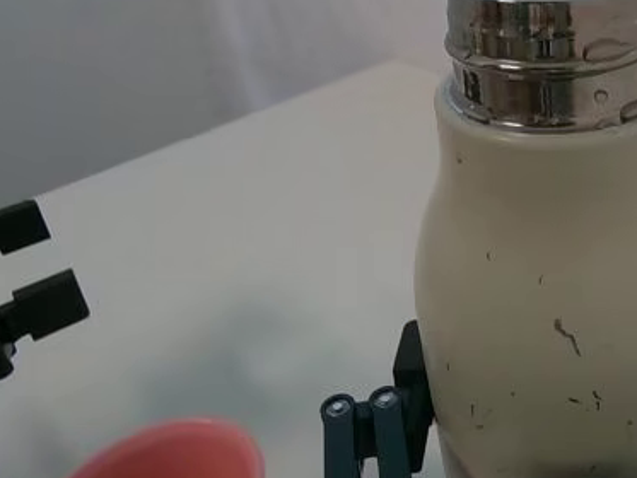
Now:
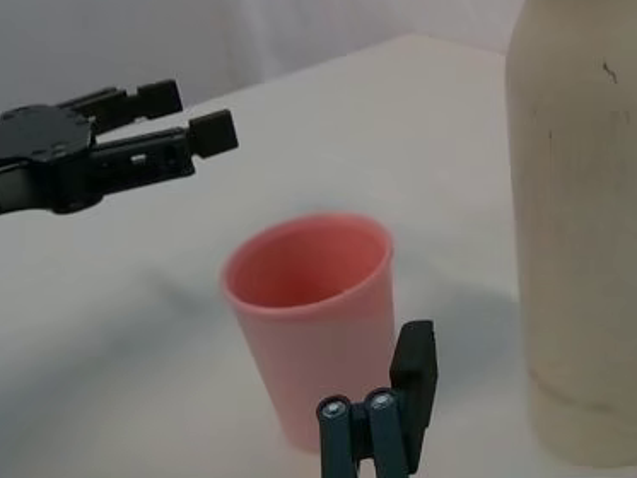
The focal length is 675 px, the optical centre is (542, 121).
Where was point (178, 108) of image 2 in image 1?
[40, 235]
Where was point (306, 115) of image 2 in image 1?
[262, 170]
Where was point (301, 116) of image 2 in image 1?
[256, 172]
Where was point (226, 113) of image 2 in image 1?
[67, 274]
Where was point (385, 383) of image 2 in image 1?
out of view
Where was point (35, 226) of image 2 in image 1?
out of view
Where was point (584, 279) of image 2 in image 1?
out of view
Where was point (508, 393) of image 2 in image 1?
out of view
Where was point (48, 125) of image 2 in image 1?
out of view
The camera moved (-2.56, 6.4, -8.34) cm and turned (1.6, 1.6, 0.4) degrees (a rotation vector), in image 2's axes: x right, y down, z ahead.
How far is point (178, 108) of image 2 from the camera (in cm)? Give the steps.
Same point in image 1: (40, 235)
Lens distortion: too large to triangulate
Estimated depth ≈ 36.2 cm
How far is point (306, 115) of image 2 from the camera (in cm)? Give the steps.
Same point in image 1: (262, 170)
Lens distortion: small
With the camera's turn undone = (262, 170) rotated by (-1.6, -1.6, -0.4) degrees = (239, 192)
Parallax in y = 192 - 115 = 77 px
Pixels from centre = 192 - 121 = 71 px
Depth = (focal length · move down - pixels from centre · move ahead) / parallax = (675 · 6.4 - 71 · (-8.34)) / 77 = (4320 - (-592.14)) / 77 = 4912.14 / 77 = 63.8 cm
